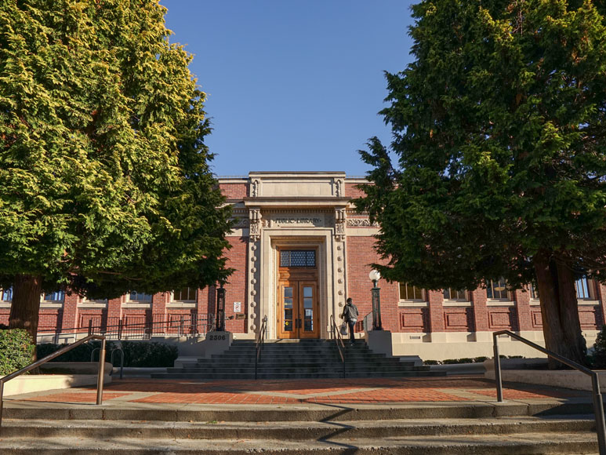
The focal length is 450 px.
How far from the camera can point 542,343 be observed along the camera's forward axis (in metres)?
18.6

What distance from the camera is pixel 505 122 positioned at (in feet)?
28.0

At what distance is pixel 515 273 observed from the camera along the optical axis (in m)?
11.7

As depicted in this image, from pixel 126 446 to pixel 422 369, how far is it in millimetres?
9828

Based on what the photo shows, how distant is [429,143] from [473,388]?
5291mm

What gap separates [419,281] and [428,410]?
5.32 metres

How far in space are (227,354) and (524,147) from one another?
33.2 feet

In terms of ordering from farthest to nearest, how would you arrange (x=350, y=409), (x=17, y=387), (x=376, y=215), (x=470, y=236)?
1. (x=376, y=215)
2. (x=470, y=236)
3. (x=17, y=387)
4. (x=350, y=409)

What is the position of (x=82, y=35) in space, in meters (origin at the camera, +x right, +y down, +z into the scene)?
(-4.32, -3.76, 8.77)

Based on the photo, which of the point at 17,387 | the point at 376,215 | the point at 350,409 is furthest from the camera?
the point at 376,215

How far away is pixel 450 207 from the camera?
9085 mm

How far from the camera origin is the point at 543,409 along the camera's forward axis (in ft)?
20.1

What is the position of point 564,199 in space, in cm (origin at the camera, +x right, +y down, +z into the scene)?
(453, -48, 790)

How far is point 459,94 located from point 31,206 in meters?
8.73

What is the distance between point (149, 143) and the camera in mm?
9452

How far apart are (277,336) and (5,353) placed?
11.4 meters

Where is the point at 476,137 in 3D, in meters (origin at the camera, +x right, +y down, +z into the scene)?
(3.53, -1.83, 9.29)

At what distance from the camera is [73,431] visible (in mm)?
5321

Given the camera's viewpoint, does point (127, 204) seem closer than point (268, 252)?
Yes

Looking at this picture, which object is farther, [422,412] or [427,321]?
[427,321]

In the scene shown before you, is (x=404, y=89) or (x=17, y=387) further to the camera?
(x=404, y=89)

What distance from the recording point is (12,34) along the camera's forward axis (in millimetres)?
7829

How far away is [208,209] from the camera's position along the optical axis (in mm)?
11088
